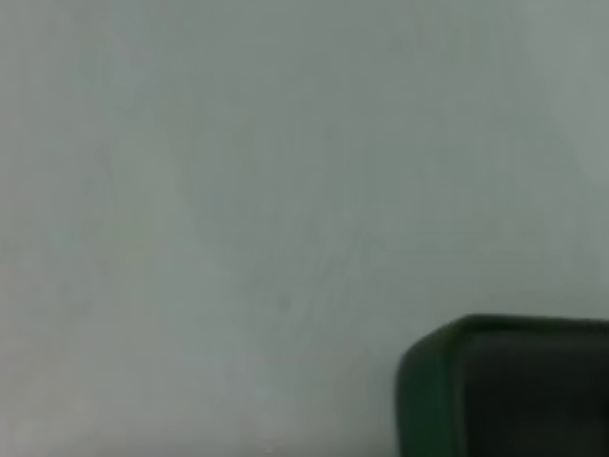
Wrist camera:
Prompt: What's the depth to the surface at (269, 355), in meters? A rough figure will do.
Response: That's 0.23 m.

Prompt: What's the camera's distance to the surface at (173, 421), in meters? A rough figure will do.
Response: About 0.22 m from the camera.

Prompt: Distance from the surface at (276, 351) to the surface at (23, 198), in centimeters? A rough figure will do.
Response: Approximately 5 cm.

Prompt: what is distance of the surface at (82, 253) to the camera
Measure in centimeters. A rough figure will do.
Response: 22 cm or so.

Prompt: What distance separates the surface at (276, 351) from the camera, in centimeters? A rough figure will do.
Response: It's 23 cm away.

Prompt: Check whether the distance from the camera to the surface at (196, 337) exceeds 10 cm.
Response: yes

